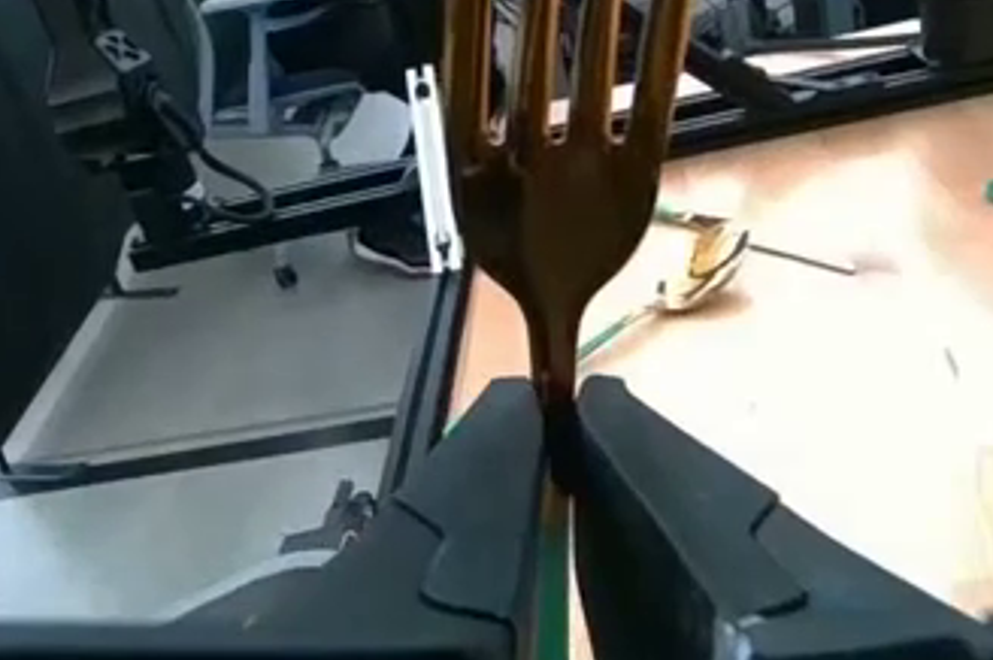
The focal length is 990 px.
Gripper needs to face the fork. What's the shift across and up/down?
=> Left: 0.001 m and up: 0.027 m.
